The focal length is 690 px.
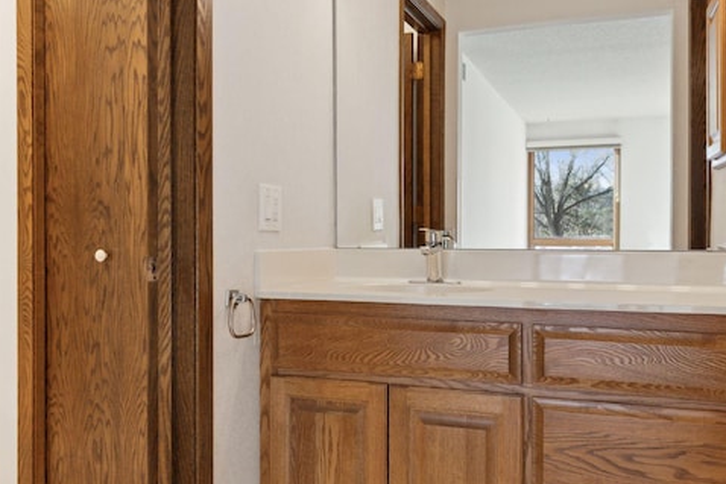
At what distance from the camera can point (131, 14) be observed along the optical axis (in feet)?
6.83

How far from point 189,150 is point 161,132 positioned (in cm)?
8

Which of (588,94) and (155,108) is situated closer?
(155,108)

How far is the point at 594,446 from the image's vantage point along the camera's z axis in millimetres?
1512

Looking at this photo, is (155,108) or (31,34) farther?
(31,34)

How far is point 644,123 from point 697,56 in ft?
0.72

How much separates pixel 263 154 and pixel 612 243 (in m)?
1.01

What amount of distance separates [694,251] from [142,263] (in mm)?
1582

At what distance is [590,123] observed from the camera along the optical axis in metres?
2.04

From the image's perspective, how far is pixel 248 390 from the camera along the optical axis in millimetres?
1748

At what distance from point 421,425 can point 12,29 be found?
1.76 m

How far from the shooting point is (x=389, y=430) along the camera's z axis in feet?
5.49

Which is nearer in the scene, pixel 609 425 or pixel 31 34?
pixel 609 425

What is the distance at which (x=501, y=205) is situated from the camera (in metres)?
2.11

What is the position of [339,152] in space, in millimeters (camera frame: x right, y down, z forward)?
(-78, -292, 2248)

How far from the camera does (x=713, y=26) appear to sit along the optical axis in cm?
190

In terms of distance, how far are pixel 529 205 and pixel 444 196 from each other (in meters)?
0.27

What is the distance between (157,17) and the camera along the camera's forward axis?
1.54 meters

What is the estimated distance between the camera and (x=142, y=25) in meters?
2.08

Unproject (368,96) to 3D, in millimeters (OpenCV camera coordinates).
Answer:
(16, -479, 2270)

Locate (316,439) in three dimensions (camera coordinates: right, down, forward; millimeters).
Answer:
(-117, 497, 1735)
